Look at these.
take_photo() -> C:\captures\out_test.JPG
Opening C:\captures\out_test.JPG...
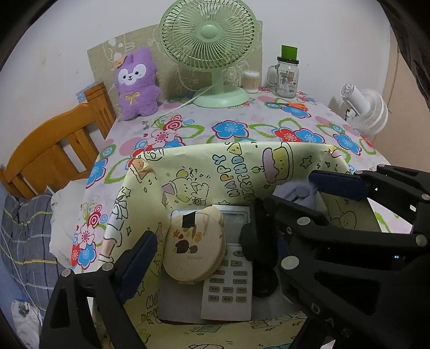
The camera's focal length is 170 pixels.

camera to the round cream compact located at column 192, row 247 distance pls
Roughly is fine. 15 cm
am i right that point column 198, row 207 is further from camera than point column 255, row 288 yep
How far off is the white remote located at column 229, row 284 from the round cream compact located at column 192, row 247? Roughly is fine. 5 cm
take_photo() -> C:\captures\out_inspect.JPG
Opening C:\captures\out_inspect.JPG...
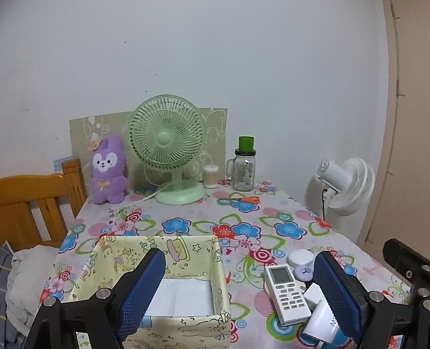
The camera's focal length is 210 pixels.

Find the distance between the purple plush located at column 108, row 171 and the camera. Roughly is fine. 62 cm
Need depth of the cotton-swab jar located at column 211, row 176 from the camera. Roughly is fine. 76 cm
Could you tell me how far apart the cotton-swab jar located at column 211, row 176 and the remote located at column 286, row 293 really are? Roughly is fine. 53 cm
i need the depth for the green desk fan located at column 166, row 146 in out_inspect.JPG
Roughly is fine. 54 cm
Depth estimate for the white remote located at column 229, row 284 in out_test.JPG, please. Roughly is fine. 13 cm
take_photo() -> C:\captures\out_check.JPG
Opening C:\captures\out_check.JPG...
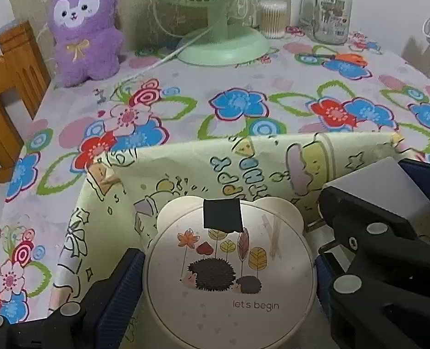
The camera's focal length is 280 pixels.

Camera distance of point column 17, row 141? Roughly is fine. 56 cm
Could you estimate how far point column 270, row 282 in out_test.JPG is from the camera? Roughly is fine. 13 cm
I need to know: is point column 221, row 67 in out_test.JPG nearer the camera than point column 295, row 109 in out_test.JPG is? yep
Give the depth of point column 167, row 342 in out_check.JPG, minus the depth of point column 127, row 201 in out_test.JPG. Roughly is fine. 5 cm
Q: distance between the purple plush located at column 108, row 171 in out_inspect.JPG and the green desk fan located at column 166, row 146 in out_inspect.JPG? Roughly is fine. 24 cm
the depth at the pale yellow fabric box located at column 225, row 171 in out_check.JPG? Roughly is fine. 17 cm
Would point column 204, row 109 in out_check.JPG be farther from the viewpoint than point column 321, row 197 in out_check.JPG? yep
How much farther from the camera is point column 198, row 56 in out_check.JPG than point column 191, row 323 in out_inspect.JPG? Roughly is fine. 28 cm
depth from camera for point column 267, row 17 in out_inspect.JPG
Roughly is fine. 68 cm
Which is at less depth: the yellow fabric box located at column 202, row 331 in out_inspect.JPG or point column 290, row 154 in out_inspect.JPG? the yellow fabric box located at column 202, row 331 in out_inspect.JPG
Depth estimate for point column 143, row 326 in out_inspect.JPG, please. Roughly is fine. 17 cm
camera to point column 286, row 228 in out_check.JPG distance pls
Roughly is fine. 12 cm
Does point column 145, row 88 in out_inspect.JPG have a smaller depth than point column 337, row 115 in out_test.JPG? nope
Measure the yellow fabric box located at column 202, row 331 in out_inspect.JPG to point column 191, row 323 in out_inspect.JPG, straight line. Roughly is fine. 2 cm
